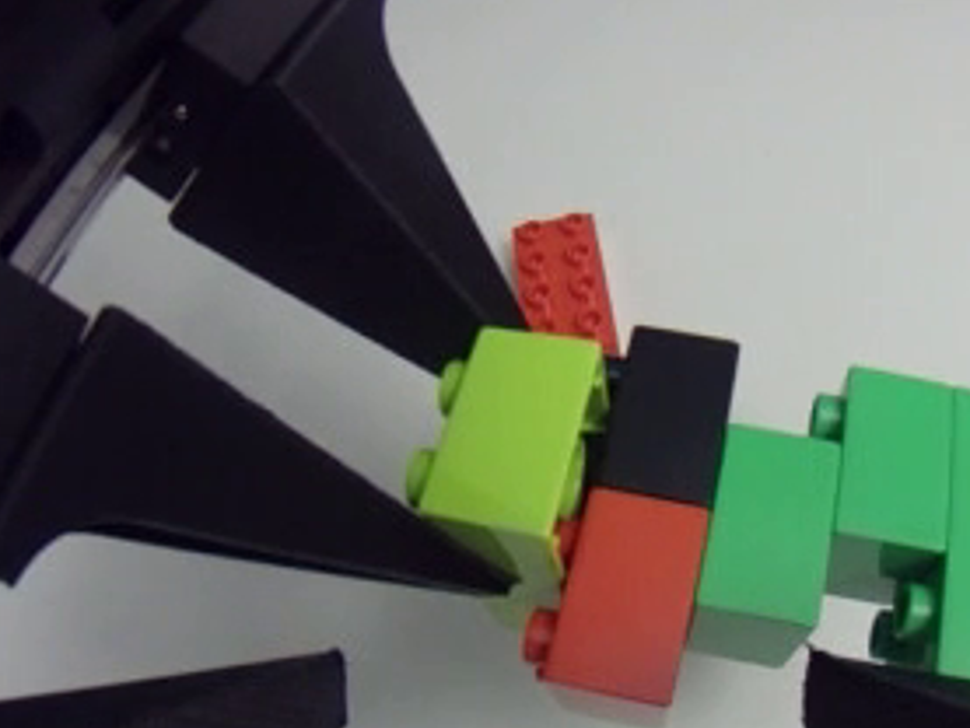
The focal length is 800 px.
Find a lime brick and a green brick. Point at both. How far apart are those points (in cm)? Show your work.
Lime brick: pixel (495, 484), depth ~ 10.7 cm
Green brick: pixel (761, 589), depth ~ 11.4 cm
Offset across the image ~ 4.1 cm
Depth offset = 11.4 - 10.7 = 0.7 cm
Straight-line distance = sqrt(offset across the image**2 + depth offset**2) = sqrt(4.1**2 + 0.7**2) = 4.2 cm
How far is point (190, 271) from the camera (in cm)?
33.8
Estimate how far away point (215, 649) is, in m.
0.249
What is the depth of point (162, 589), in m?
0.262
